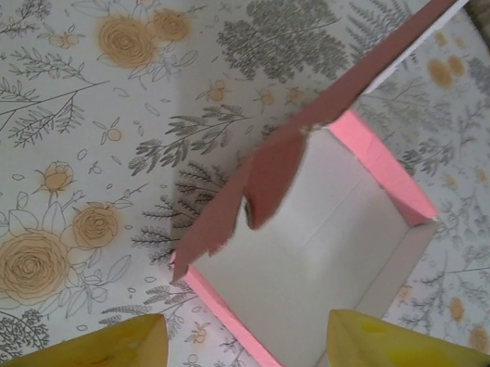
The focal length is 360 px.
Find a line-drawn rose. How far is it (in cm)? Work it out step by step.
Location: (31, 266)
Endpoints: (16, 236), (45, 299)
Size in pixels = sqrt((45 - 16)**2 + (299 - 236)**2) = 69 px
Physical size ~ 4.0 cm
Depth = focal length * physical size / size in pixels = 360 * 4.0 / 69 = 20.9 cm
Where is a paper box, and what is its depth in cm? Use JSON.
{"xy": [321, 225], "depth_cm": 30.2}
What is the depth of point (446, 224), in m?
0.368
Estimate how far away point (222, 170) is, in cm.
27.7
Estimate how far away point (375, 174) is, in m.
0.338
